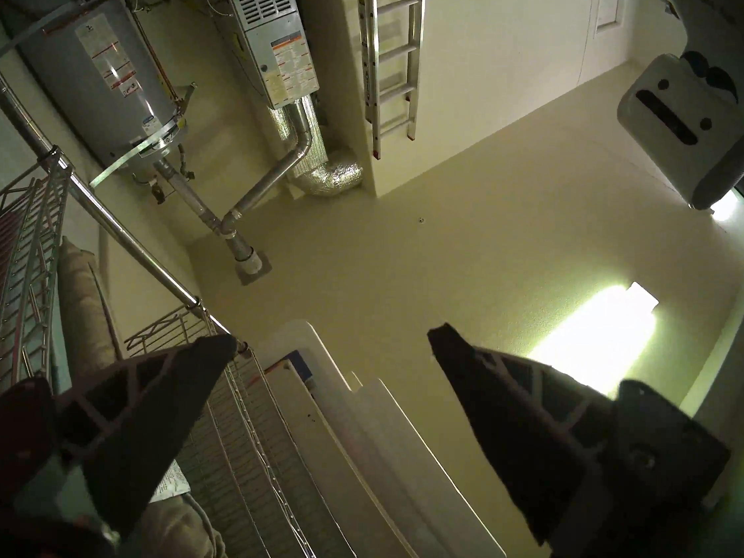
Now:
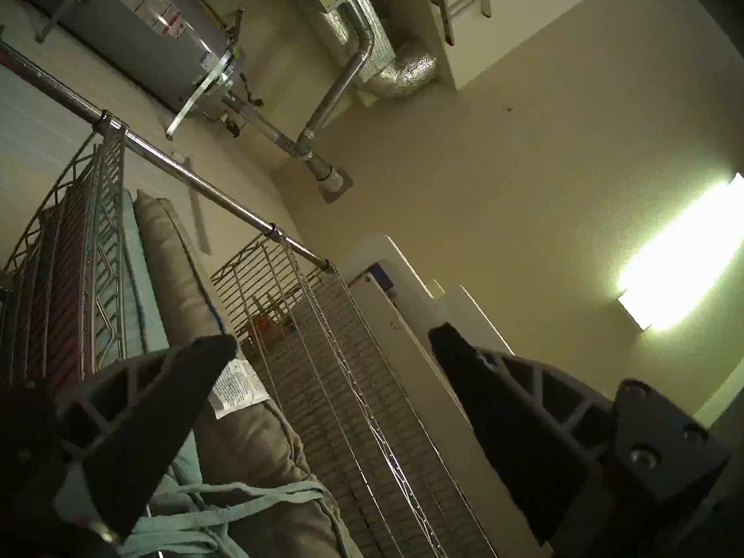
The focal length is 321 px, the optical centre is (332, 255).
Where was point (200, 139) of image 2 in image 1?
[121, 198]
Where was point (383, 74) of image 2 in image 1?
[314, 173]
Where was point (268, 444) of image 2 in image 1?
[190, 541]
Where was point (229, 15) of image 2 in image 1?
[181, 88]
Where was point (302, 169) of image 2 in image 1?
[222, 247]
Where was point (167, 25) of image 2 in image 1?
[119, 81]
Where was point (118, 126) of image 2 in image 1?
[65, 165]
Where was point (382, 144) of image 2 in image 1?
[304, 235]
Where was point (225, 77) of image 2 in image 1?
[164, 144]
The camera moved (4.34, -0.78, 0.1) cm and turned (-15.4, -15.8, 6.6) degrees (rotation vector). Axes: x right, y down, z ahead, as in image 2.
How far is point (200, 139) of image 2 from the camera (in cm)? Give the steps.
Match in image 1: (121, 198)
Lens distortion: too large to triangulate
Depth ≈ 225.9 cm
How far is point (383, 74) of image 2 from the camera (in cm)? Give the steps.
Match in image 1: (314, 173)
Lens distortion: small
Corrected for the turn = (314, 173) rotated by (15.4, 15.8, -6.6) degrees = (391, 66)
Disparity in x = 391 - 383 = 8 px, too small to triangulate
Depth ≈ 242.7 cm
